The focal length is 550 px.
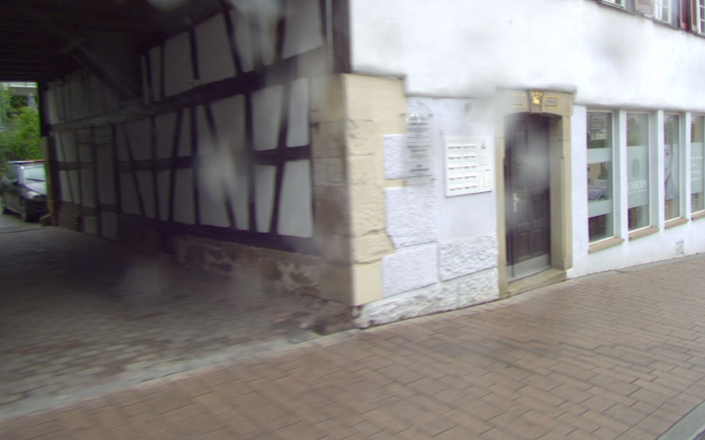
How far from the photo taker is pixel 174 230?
28.5ft

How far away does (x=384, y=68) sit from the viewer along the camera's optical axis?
5.21 m

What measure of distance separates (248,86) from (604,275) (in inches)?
219

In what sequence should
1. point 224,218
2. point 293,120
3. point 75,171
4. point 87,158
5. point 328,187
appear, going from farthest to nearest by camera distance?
point 75,171 > point 87,158 > point 224,218 > point 293,120 > point 328,187

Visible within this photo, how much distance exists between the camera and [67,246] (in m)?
10.6

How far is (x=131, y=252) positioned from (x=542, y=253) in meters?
6.67

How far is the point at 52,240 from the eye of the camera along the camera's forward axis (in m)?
11.5

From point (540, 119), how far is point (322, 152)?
367cm

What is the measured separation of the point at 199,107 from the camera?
7.64 metres

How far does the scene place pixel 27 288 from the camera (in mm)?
7085

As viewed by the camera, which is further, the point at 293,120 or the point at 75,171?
the point at 75,171

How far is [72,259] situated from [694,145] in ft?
39.1

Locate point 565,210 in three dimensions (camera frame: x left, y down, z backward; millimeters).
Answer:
(-3003, -124, -7600)

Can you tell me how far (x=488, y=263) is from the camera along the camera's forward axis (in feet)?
21.1

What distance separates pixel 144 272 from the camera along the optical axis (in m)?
7.93

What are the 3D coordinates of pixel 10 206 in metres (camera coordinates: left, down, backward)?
(9.96, -0.40, -16.49)

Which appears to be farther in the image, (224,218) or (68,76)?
(68,76)

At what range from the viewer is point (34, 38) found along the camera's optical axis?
8700mm

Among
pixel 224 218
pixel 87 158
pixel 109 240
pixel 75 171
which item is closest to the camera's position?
pixel 224 218

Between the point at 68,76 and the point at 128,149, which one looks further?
the point at 68,76

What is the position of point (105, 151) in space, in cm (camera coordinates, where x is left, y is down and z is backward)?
(479, -129, -1089)

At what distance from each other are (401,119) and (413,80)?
0.40 meters

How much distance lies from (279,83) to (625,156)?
590 centimetres
